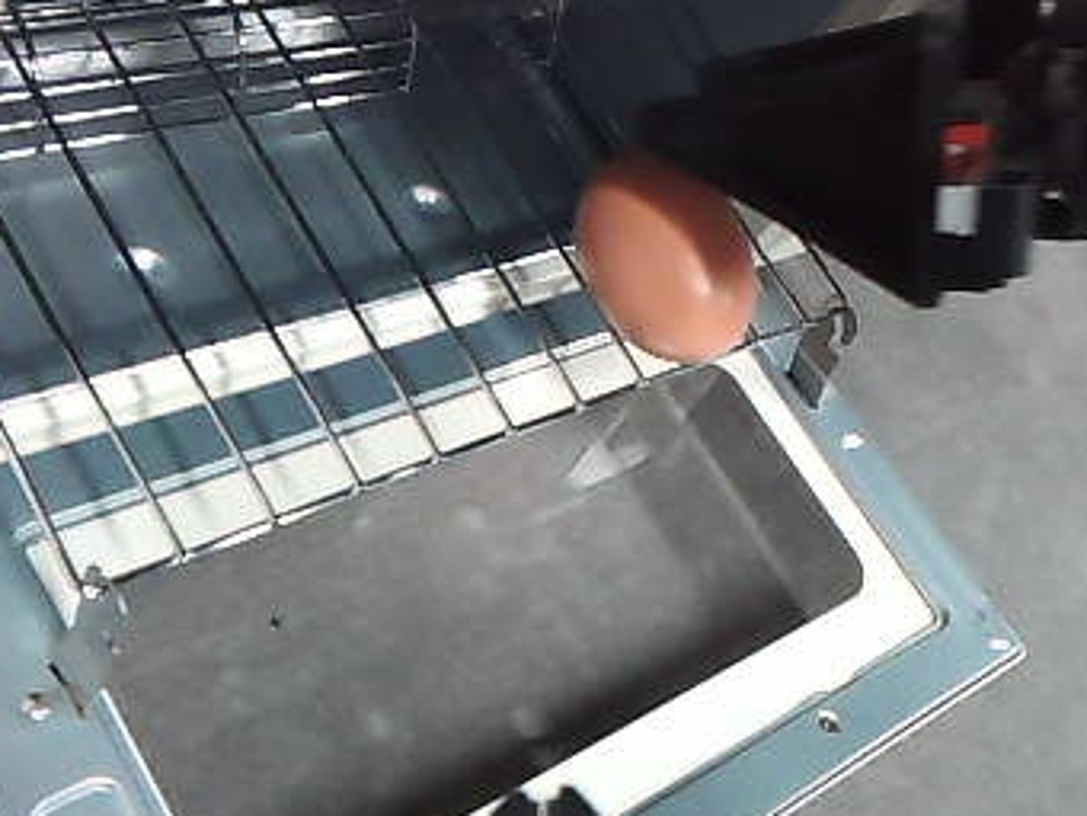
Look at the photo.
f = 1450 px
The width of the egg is 5.3 cm.
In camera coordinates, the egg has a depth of 37.7 cm.
